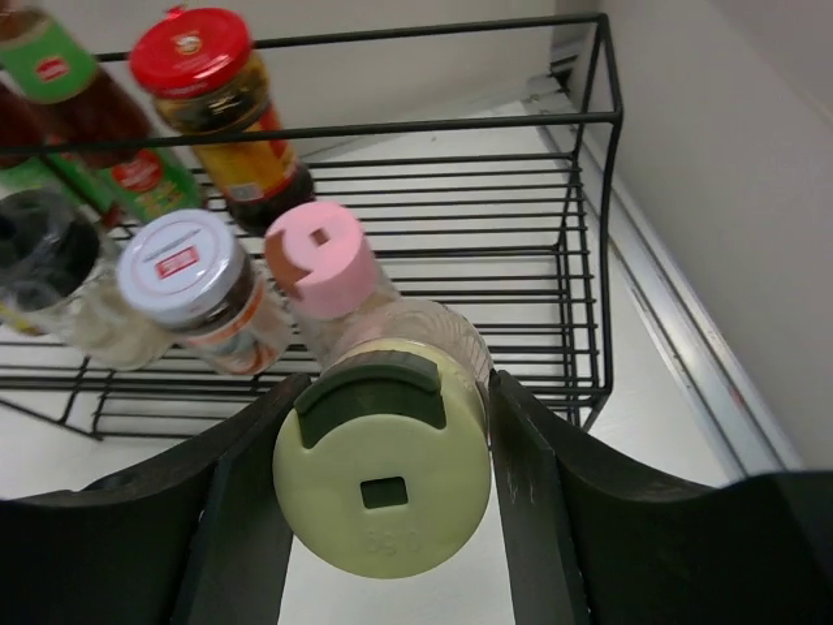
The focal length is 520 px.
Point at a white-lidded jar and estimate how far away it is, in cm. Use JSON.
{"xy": [186, 272], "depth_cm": 24.9}
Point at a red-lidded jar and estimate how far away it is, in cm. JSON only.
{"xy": [198, 64], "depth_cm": 26.0}
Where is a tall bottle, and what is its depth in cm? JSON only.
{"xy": [54, 70], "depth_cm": 26.3}
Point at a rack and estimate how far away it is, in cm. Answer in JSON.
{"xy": [478, 231], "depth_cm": 52.3}
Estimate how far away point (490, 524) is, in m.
0.398
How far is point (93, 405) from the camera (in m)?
0.490
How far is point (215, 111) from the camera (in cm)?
27.6
